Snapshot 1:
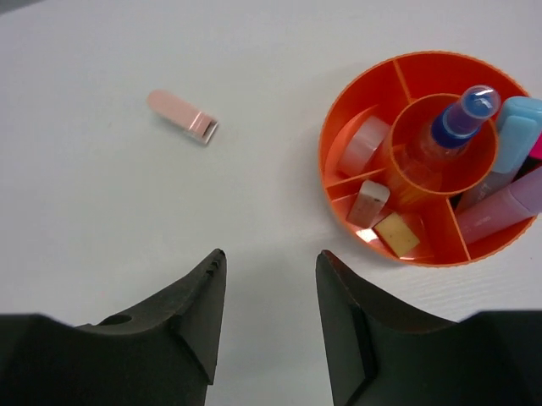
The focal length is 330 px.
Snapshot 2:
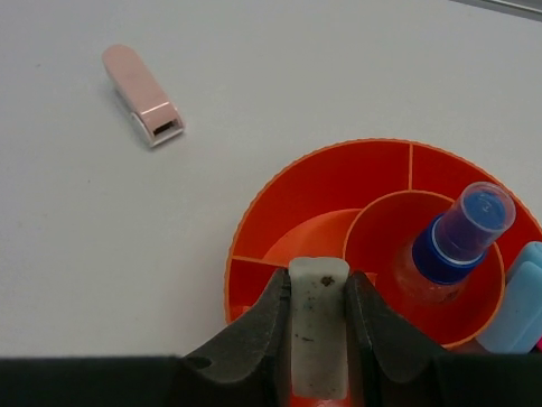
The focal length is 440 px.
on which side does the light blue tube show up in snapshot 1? Right
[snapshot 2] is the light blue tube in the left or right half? Right
